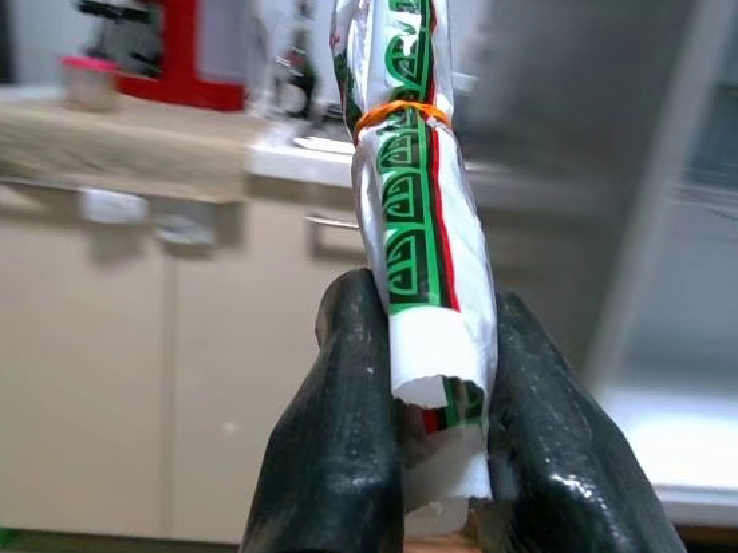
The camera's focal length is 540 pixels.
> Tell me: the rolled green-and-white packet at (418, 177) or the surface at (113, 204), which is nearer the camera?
The rolled green-and-white packet at (418, 177).
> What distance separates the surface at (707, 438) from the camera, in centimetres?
45.8 cm.
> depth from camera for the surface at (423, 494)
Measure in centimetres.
6.5 cm.
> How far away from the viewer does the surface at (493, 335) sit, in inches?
2.7 in.
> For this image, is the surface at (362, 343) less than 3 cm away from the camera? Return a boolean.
False
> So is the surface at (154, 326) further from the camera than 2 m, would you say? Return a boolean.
False
